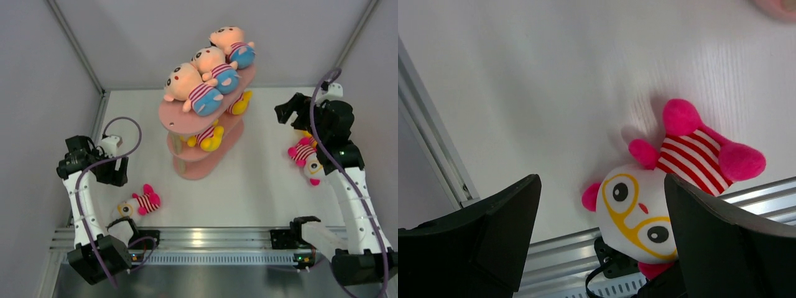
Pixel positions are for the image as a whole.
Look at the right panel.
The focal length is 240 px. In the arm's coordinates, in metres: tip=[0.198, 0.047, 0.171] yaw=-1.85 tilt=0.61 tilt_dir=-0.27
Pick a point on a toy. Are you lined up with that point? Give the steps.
Toy: pixel (646, 193)
Where the gripper would land if it went straight down: (603, 132)
Error right in the image ≈ 0.044 m
Error up in the image ≈ -0.050 m
Image right, in the arm's axes = (cos(yaw), sin(yaw)) = (cos(-1.85), sin(-1.85)) = (-0.276, -0.961)
Image up, in the arm's axes = (-sin(yaw), cos(yaw)) = (0.961, -0.276)
Move = error right × image right + error up × image up = 0.044 × (-0.276, -0.961) + (-0.050) × (0.961, -0.276) = (-0.060, -0.028) m
Goal = tip + move = (0.198, 0.047) + (-0.060, -0.028) = (0.138, 0.019) m
Length of the move = √((-0.060)² + (-0.028)²) = 0.066 m
Lined up (within 0.02 m)? 0.066 ≥ 0.02, so no
